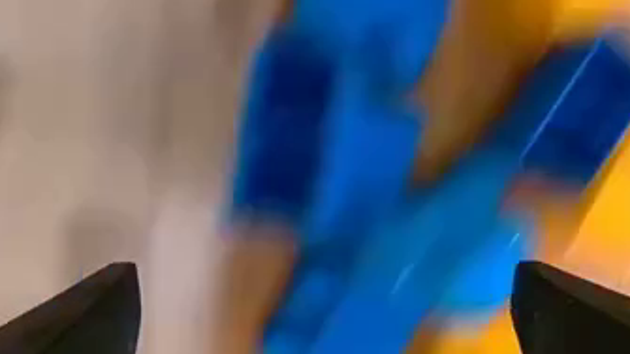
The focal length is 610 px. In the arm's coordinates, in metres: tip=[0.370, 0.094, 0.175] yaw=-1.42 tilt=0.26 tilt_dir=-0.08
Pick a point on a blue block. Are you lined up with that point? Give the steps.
Blue block: pixel (591, 83)
Spot straight below the gripper: (294, 212)
Gap right in the image: about 0.123 m
Gap up in the image: about 0.043 m
Image right, in the arm's axes = (cos(yaw), sin(yaw)) = (cos(-1.42), sin(-1.42)) = (0.150, -0.989)
Image up, in the arm's axes = (-sin(yaw), cos(yaw)) = (0.989, 0.150)
Move = gap right * image right + gap up * image up = 0.123 * (0.150, -0.989) + 0.043 * (0.989, 0.150) = (0.061, -0.115) m
Target = tip + move = (0.370, 0.094) + (0.061, -0.115) = (0.431, -0.021) m
Distance to move = sqrt(0.061^2 + (-0.115)^2) = 0.130 m
Lined up (within 0.02 m)? 0.130 >= 0.02, so no
